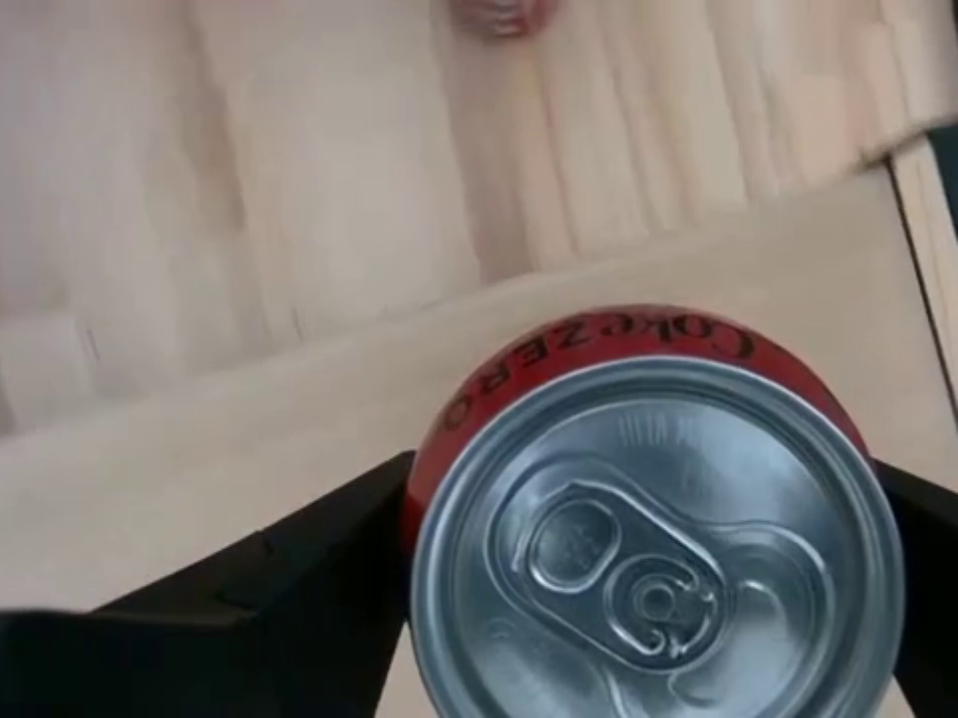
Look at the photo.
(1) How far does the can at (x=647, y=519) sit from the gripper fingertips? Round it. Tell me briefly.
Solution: I'd put it at 3 cm.
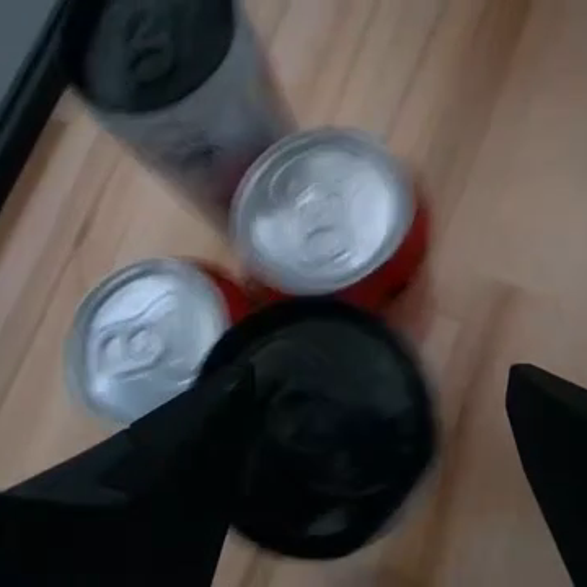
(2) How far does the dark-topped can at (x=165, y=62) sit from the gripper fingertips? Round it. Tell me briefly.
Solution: I'd put it at 11 cm.
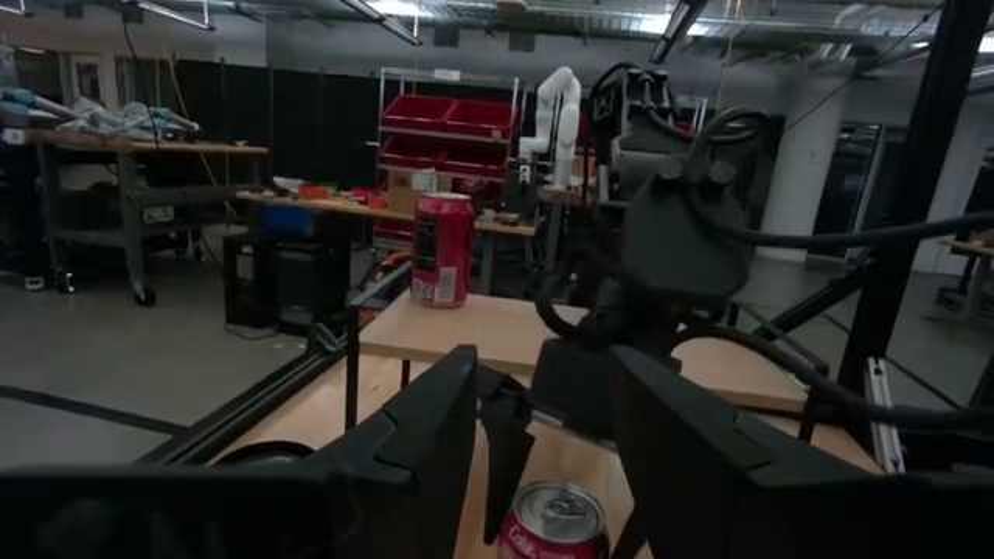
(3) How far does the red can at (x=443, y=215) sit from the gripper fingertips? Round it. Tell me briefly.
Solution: I'd put it at 44 cm.
